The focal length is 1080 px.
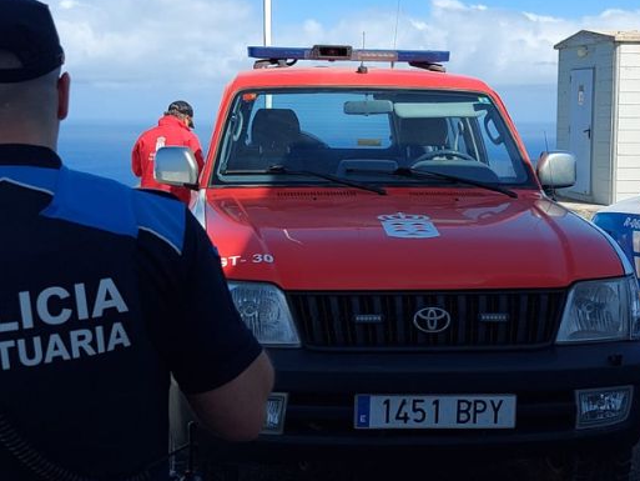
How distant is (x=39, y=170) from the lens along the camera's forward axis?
166 centimetres

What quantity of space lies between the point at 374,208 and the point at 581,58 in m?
14.9

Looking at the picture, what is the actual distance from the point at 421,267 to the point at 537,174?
1.60 metres

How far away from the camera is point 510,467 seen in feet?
17.8

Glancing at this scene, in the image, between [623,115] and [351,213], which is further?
[623,115]

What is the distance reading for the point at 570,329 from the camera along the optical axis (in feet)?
13.5

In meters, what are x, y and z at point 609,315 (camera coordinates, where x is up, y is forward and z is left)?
(-0.29, 4.16, -1.12)

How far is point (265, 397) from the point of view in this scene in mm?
1878

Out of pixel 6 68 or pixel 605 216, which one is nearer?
pixel 6 68

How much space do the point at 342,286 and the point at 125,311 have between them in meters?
2.39

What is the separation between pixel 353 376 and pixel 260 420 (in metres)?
2.04

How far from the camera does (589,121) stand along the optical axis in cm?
1841

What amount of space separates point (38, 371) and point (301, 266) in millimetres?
2478

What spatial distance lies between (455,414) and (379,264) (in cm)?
61

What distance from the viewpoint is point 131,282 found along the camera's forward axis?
1.64m

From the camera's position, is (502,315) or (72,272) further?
(502,315)

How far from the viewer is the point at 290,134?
557cm

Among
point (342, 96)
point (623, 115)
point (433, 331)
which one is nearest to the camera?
point (433, 331)

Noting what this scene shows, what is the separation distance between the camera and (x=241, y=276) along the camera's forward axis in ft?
13.3

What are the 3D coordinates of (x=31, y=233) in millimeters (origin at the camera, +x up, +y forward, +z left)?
(12, 1594, 417)

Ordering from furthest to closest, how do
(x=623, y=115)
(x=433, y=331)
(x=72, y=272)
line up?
(x=623, y=115) > (x=433, y=331) > (x=72, y=272)

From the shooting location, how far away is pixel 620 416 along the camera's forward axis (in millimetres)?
4092

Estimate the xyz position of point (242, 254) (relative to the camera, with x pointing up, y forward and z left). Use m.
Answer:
(-0.05, 4.13, 0.29)
